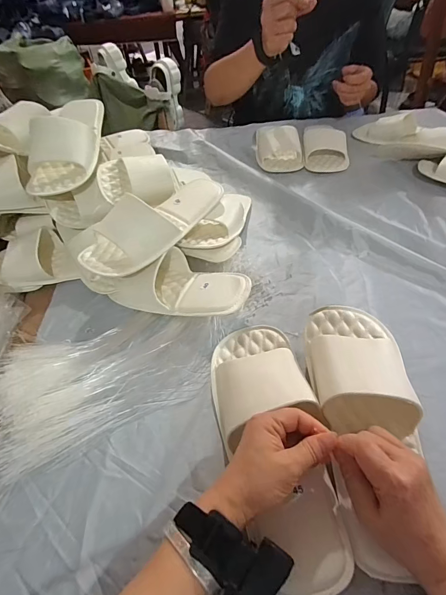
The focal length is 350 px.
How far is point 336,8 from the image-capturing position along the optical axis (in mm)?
842

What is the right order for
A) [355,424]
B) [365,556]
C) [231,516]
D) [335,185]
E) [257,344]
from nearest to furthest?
[231,516] < [365,556] < [355,424] < [257,344] < [335,185]

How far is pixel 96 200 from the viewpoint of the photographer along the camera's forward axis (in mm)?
583

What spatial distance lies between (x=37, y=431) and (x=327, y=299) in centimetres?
41.9

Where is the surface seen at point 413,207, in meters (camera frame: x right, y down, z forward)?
(0.360, -0.171, 0.662)

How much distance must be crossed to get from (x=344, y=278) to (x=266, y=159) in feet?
1.230

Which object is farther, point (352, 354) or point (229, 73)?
point (229, 73)

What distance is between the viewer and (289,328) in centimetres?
49.4

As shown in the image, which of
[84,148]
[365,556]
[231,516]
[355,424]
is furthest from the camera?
[84,148]

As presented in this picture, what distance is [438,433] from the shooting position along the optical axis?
0.391 metres

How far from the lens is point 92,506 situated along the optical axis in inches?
14.45

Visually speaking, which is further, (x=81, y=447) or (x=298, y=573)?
(x=81, y=447)

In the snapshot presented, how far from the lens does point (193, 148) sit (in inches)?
32.14

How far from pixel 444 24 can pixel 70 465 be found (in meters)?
1.653

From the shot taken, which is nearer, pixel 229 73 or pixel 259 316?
pixel 259 316

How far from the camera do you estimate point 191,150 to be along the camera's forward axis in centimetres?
81.5

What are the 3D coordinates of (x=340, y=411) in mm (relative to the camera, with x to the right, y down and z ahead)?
(129, 125, 388)

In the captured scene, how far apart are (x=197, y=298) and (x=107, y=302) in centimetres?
15.0

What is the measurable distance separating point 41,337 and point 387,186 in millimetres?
693

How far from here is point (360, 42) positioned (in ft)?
3.026

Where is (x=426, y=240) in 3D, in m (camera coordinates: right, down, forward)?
(0.336, -0.095, 0.581)

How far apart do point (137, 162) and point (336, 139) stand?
1.516 ft

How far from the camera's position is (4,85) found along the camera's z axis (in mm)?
1973
